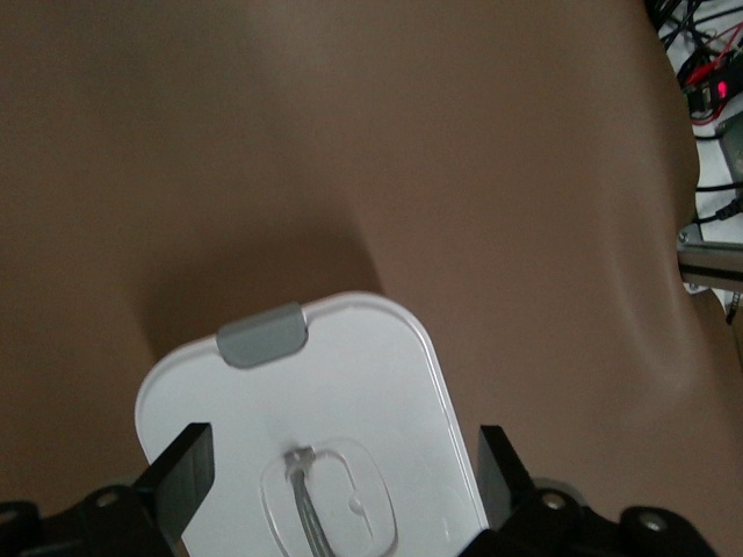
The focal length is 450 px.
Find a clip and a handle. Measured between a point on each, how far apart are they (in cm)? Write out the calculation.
Clip: pixel (261, 334), depth: about 34.2 cm
Handle: pixel (305, 500), depth: about 37.6 cm
Gap across the image: about 14.6 cm
Depth gap = 37.6 - 34.2 = 3.4 cm
Distance = sqrt(gap across the image^2 + depth gap^2) = sqrt(14.6^2 + 3.4^2) = 15.0 cm
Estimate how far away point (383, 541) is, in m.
0.387
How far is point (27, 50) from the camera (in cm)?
43.3
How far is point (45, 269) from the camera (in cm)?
46.2
